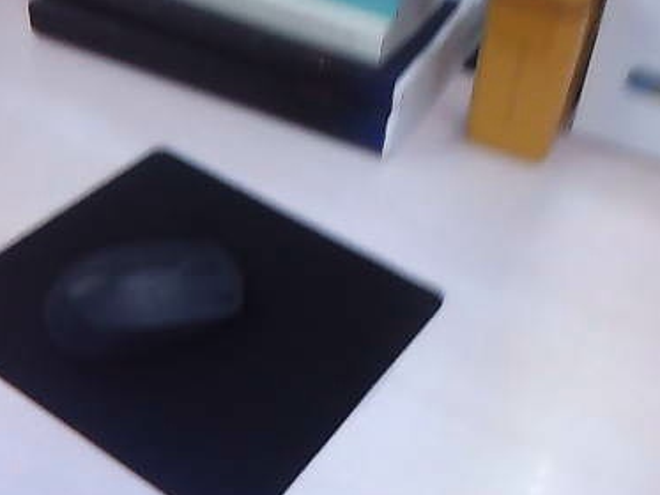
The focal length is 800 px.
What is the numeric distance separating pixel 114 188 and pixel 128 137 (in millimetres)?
52

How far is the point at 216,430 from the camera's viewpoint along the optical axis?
0.389 m

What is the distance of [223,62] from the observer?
56.2 cm

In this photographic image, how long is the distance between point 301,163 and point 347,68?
0.226ft

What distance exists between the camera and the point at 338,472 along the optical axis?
374 mm

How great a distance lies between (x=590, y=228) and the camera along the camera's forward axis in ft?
1.621

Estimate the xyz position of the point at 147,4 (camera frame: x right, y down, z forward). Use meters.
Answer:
(-0.125, -0.168, 0.576)

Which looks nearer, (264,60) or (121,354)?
(121,354)

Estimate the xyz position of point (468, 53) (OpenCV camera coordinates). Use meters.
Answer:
(0.106, -0.149, 0.618)

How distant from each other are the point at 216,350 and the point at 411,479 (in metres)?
0.122

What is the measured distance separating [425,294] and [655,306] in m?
0.133

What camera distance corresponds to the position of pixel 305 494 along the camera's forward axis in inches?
14.42

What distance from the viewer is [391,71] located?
1.725 feet

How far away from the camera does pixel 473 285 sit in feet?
1.507

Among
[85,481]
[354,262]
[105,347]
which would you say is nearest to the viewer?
[85,481]

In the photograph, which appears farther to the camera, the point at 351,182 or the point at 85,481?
the point at 351,182

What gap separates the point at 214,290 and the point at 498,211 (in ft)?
0.626

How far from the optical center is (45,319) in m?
0.434

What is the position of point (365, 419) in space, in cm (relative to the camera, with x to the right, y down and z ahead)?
(1.7, 8.5, 39.4)

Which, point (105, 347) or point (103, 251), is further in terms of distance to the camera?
point (103, 251)

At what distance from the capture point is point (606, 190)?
20.49 inches

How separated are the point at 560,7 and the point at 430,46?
4.22 inches

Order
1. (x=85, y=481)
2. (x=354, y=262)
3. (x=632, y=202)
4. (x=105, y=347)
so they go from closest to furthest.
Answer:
1. (x=85, y=481)
2. (x=105, y=347)
3. (x=354, y=262)
4. (x=632, y=202)
